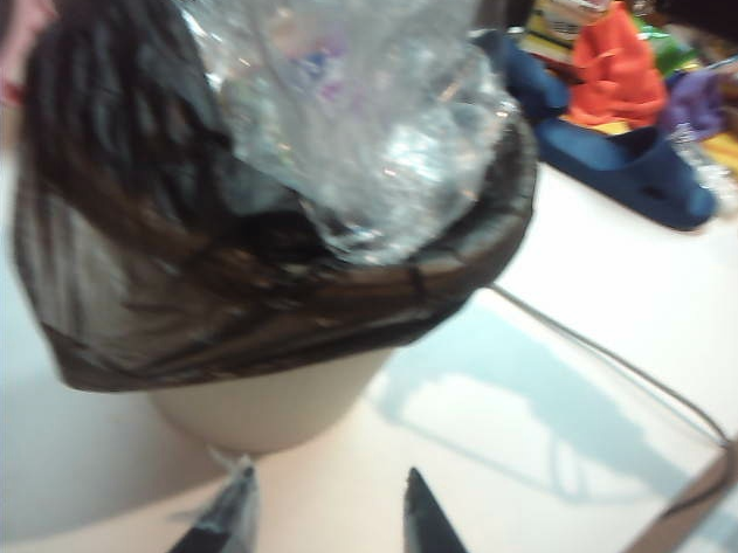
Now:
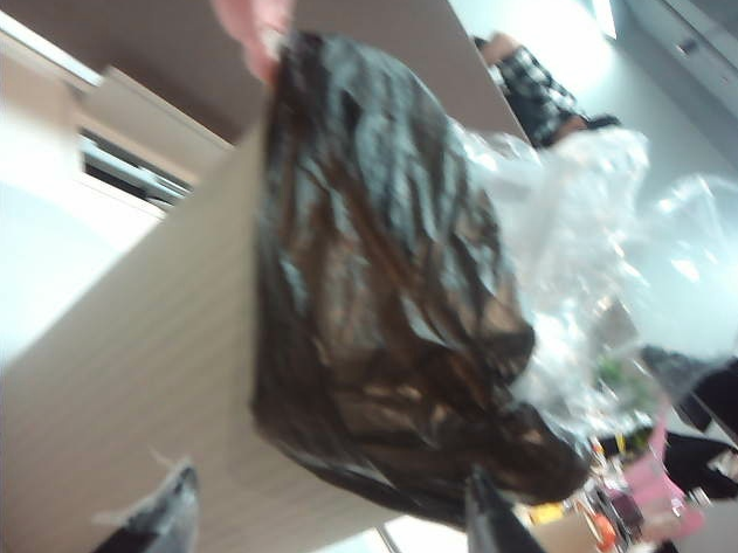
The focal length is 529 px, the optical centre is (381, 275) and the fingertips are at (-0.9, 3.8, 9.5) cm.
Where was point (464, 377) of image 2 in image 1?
[233, 273]
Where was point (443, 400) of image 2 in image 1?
[234, 298]
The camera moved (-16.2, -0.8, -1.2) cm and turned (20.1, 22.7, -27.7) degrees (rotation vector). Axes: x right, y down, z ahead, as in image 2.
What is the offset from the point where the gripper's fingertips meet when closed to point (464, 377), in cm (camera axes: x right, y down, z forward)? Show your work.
Match in image 1: (233, 273)
Lens distortion: small
Corrected for the turn = (233, 273) rotated by (-20.1, -22.7, 27.7) degrees = (-69, 331)
Shift in x = -69 − 464 = -533 px
Pixels from centre = -69 − 381 = -450 px
Depth = (focal length × move right − pixels from centre × move ahead) ÷ shift = (529 × (-16.2) − (-450) × (-1.2)) ÷ (-533) = (-8569.8 − 540) ÷ (-533) = -9109.8 ÷ (-533) = 17.1 cm
Right of the camera = (x − centre x) × depth ÷ focal length = (464 − 381) × 17.1 ÷ 529 = 2.7 cm
Down from the camera = (y − centre y) × depth ÷ focal length = (377 − 275) × 17.1 ÷ 529 = 3.3 cm
Offset = (right, down, depth) − fingertips = (2.7, 3.3, 17.1) − (-0.9, 3.8, 9.5) = (3.6, -0.5, 7.6) cm
Would the fingertips close on that exact spot? no
